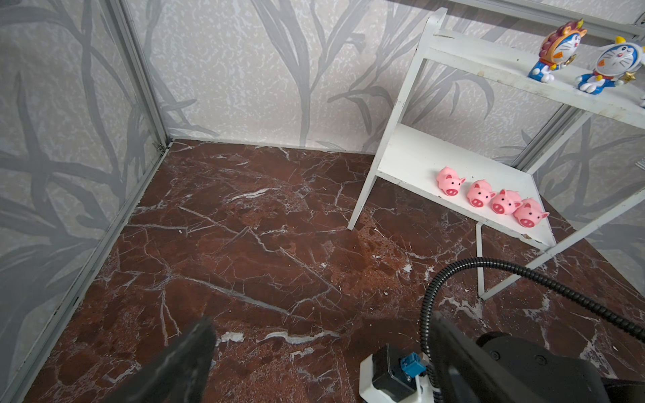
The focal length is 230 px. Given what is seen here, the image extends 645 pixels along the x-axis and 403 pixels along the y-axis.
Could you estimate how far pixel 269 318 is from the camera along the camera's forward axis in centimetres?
35.9

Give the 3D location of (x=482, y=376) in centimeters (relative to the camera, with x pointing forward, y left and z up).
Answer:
(6.3, -4.5, -4.6)

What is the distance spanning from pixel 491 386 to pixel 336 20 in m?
0.621

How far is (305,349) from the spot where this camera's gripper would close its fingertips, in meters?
0.292

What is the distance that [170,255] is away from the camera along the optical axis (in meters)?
0.399

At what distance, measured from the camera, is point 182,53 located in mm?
519

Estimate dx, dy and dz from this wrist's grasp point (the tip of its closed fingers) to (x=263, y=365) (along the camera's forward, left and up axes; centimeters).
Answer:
(22.4, 8.0, -16.6)

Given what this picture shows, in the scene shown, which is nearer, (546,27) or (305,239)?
(305,239)

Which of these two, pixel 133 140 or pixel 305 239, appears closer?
pixel 305 239

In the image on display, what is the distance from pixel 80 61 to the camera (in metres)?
0.392

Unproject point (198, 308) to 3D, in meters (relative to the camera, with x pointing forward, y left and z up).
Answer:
(0.352, 0.191, -0.157)

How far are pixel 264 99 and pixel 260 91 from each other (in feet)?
0.066

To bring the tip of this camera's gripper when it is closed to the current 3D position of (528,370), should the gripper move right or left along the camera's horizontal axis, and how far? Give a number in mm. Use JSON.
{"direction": "right", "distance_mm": 148}

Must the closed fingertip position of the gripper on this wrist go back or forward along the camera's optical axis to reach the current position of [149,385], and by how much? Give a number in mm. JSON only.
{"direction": "back", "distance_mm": 32}

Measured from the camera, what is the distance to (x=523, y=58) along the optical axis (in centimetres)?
31.5

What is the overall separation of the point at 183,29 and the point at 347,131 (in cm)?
46.2

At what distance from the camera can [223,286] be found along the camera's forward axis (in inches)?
14.95

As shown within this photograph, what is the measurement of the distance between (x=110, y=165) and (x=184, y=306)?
13.18 inches

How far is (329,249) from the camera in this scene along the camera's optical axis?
46.1 centimetres

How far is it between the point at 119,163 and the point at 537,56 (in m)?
0.798

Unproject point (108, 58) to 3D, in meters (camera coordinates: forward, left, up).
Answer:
(0.450, 0.426, 0.266)

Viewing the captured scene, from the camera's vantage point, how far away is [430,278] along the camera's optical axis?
1.497 ft

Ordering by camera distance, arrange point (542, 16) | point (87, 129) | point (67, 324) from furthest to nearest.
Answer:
point (542, 16) → point (87, 129) → point (67, 324)

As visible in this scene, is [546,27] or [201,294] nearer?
[201,294]

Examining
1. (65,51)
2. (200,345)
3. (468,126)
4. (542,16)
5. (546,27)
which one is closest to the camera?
(200,345)

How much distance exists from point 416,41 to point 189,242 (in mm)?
666

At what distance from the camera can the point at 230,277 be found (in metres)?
0.392
